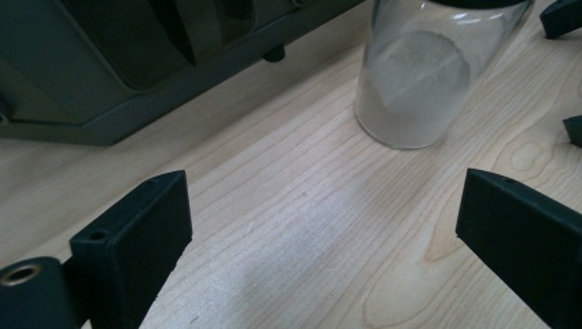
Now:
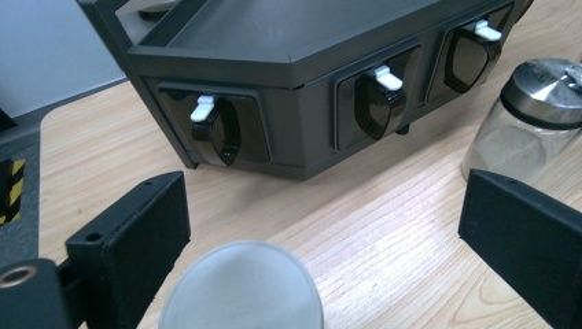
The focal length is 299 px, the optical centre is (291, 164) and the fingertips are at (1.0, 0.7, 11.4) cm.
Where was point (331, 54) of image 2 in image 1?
out of view
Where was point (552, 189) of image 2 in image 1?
[479, 128]
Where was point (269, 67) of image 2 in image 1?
out of view
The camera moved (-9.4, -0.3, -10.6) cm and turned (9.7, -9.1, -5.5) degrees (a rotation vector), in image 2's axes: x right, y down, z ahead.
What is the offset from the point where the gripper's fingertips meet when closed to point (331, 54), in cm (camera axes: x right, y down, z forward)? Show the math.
Match in image 1: out of view, so can't triangulate
Estimated depth: about 20.3 cm
Right of the camera = (x - centre x) * depth / focal length = (331 - 291) * 20.3 / 299 = 2.7 cm
Down from the camera = (y - centre y) * depth / focal length = (54 - 164) * 20.3 / 299 = -7.5 cm
From the fingertips = (right, down, depth) - fingertips = (2.7, -7.5, 20.3) - (1.0, 0.7, 11.4) = (1.7, -8.2, 8.9) cm
Would the fingertips close on that exact spot? no
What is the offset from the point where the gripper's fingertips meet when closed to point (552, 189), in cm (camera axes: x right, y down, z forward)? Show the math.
Match in image 1: (479, 128)
Lens distortion: small
With the camera's turn undone = (479, 128) rotated by (-9.7, 9.1, 5.5) degrees = (554, 200)
Disparity in y = 200 - 189 = 11 px
Pixels from centre = 200 - 164 = 36 px
Depth = (focal length * move down - pixels from centre * move ahead) / disparity = (299 * (-0.3) - 36 * (-10.6)) / 11 = (-89.7 - (-381.6)) / 11 = 291.9 / 11 = 26.5 cm
Right of the camera: about 23.4 cm
Down from the camera: about 2.2 cm
From the fingertips = (right, down, depth) - fingertips = (23.4, 2.2, 26.5) - (1.0, 0.7, 11.4) = (22.4, 1.5, 15.1) cm
Would the fingertips close on that exact spot? no
